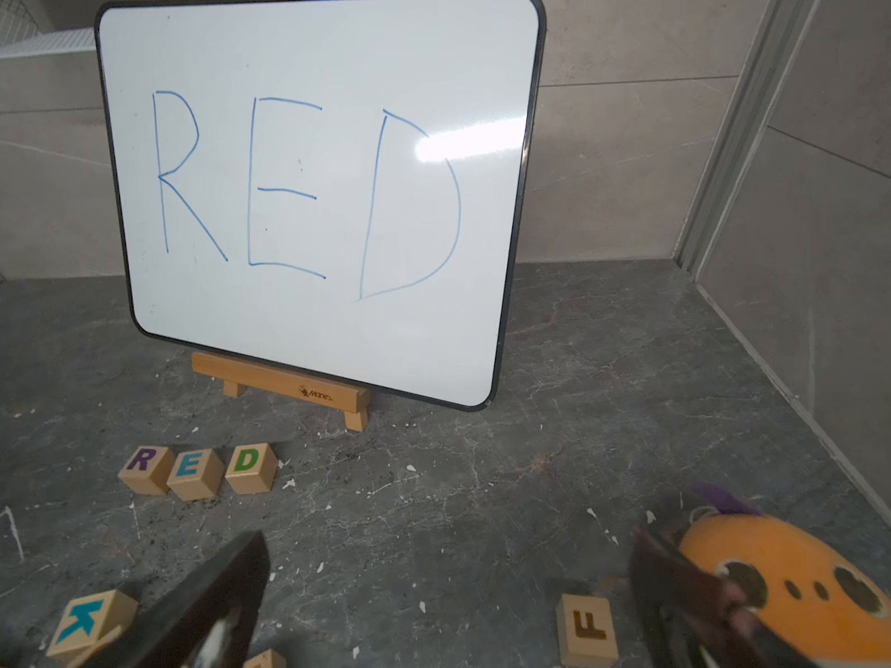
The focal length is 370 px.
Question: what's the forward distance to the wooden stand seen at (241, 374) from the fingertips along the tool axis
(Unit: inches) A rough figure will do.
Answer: I'd say 10 inches.

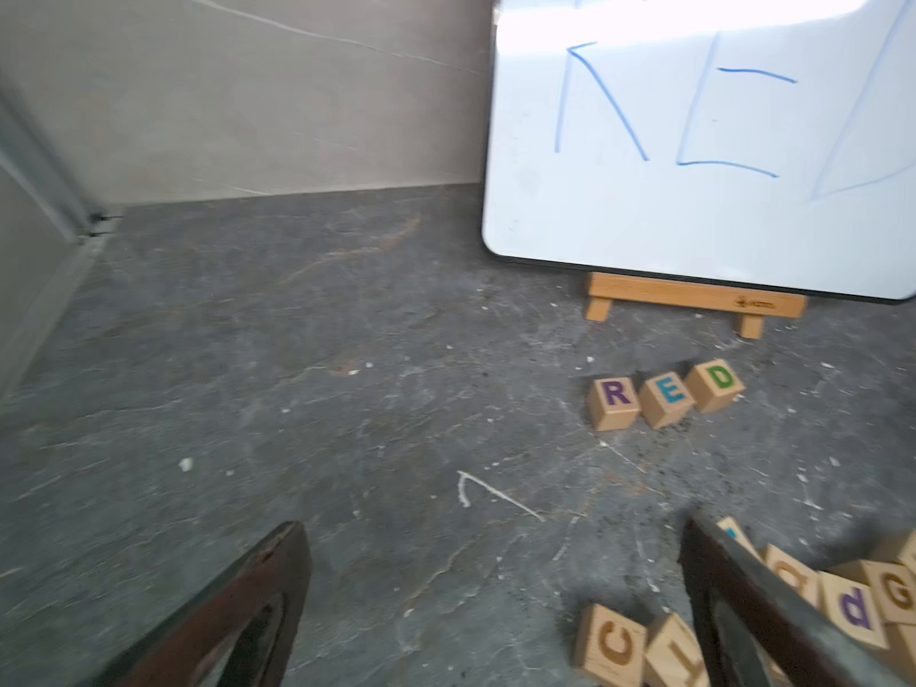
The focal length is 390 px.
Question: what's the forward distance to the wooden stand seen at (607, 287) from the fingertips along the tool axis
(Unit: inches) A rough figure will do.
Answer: I'd say 10 inches.

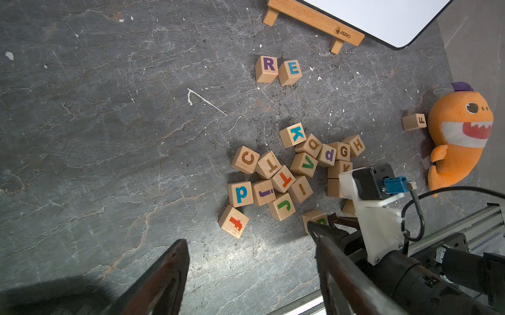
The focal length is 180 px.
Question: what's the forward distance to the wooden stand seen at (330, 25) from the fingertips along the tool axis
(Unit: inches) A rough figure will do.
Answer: I'd say 12 inches.

